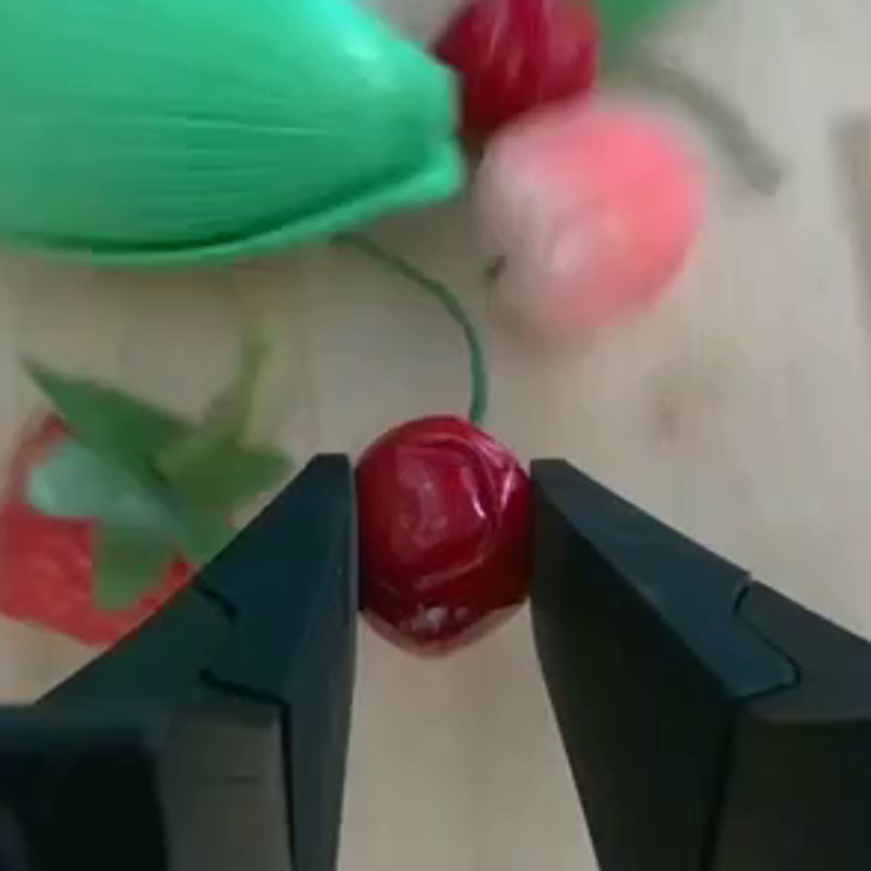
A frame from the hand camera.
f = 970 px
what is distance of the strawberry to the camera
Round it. 12 centimeters.
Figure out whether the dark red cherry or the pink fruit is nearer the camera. The dark red cherry.
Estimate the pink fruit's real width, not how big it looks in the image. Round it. 3 centimeters.
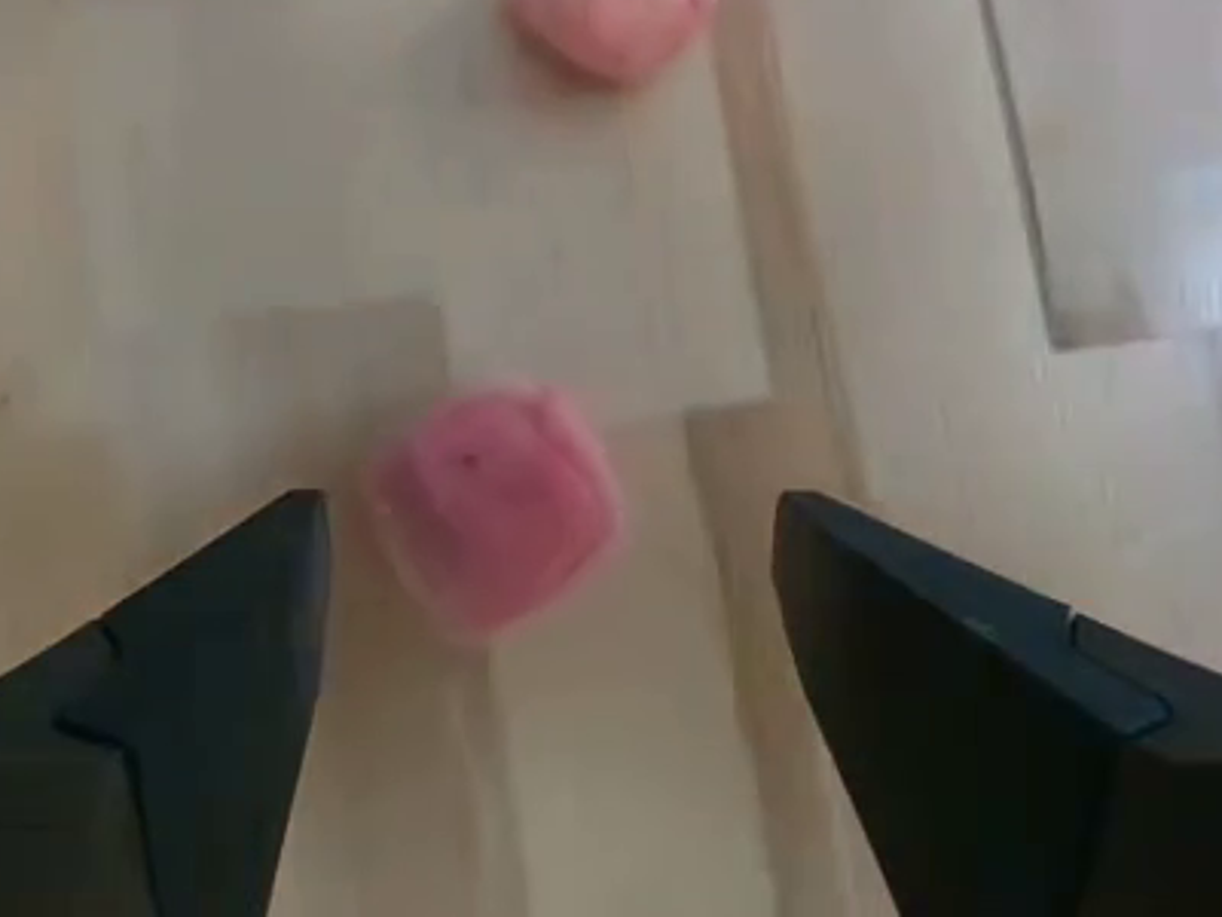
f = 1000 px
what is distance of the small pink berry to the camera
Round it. 11 centimeters.
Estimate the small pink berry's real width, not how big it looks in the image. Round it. 3 centimeters.
